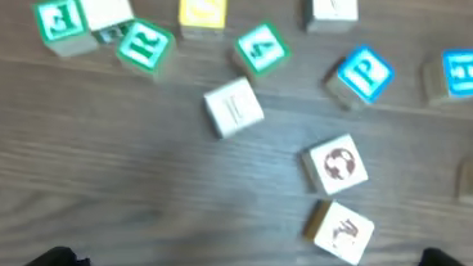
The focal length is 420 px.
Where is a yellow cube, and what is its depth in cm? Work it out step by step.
Location: (203, 7)
Opposite edges: (179, 9), (225, 12)
Apparent size = √((225 − 179)² + (12 − 9)²) = 46 px
Physical size ≈ 3.1 cm
Depth = focal length × physical size / apparent size = 420 × 3.1 / 46 = 28.3 cm
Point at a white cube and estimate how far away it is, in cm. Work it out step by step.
Location: (103, 1)
Opposite edges: (85, 17), (129, 3)
Apparent size = √((129 − 85)² + (17 − 3)²) = 46 px
Physical size ≈ 3.0 cm
Depth = focal length × physical size / apparent size = 420 × 3.0 / 46 = 27.4 cm
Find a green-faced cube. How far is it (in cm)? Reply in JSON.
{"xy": [61, 18], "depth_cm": 27.3}
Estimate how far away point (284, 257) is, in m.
0.29
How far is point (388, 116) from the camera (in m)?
0.31
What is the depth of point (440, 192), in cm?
30.3
